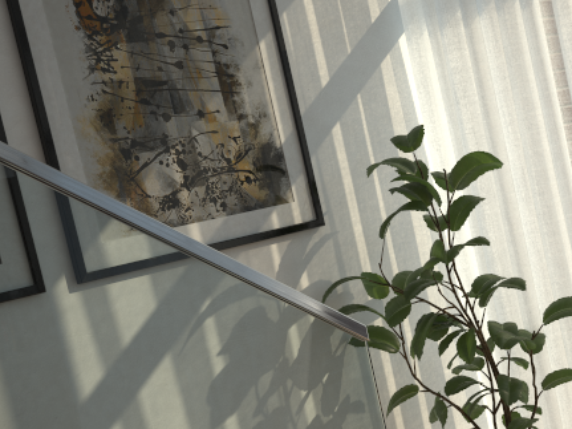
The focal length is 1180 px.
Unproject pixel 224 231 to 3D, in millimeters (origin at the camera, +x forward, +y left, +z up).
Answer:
(3468, 174, -52)

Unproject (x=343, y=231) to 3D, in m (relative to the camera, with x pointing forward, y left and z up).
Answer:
(3.78, -0.18, -0.06)

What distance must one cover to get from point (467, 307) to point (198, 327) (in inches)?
82.0

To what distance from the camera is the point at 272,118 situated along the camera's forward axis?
3.64 metres

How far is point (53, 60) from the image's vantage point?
3.21m

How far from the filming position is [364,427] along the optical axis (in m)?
2.19

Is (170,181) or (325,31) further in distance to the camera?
(325,31)

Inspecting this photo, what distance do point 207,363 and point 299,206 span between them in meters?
1.69

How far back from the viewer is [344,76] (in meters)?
3.87

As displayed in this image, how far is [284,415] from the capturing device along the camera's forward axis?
2081 millimetres

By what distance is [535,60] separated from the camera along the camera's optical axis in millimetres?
3532

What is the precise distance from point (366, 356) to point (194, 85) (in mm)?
1463

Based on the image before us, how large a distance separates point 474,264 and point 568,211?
0.50m

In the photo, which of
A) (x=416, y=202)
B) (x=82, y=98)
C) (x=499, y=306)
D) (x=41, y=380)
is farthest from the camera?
(x=499, y=306)

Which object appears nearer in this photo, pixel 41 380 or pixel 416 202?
pixel 41 380

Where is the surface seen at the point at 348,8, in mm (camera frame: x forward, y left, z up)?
(3917, -208, 669)

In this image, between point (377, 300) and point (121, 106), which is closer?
point (121, 106)

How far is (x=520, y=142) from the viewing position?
3.68 m

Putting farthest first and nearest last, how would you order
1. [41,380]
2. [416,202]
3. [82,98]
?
[416,202]
[82,98]
[41,380]

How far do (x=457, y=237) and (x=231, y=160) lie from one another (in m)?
0.87

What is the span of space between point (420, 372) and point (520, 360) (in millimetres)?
382

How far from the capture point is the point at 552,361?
3690 millimetres

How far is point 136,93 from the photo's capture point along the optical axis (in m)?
3.35
